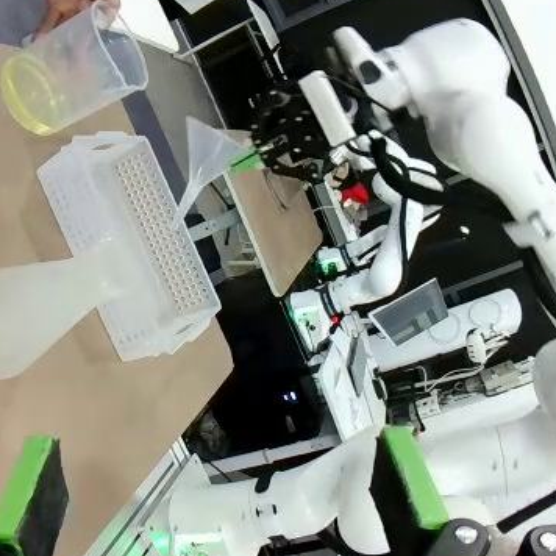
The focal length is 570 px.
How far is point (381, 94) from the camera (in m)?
0.572
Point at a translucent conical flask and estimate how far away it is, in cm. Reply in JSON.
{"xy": [7, 314], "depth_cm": 47.6}
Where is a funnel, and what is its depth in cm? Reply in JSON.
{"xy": [214, 150], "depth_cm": 66.8}
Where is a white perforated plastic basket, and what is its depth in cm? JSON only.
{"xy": [106, 189], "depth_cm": 68.9}
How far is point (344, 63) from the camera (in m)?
0.586
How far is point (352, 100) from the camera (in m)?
0.570
